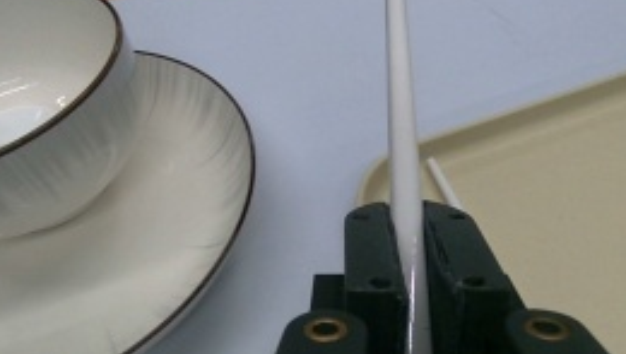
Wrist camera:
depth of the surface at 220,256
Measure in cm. 18.2 cm
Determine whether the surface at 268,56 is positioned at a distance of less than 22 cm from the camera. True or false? false
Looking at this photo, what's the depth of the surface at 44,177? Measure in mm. 180 mm
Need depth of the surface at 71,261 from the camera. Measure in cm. 21.8 cm
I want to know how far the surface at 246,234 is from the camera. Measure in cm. 22.6 cm
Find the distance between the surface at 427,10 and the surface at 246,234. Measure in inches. 7.2 in
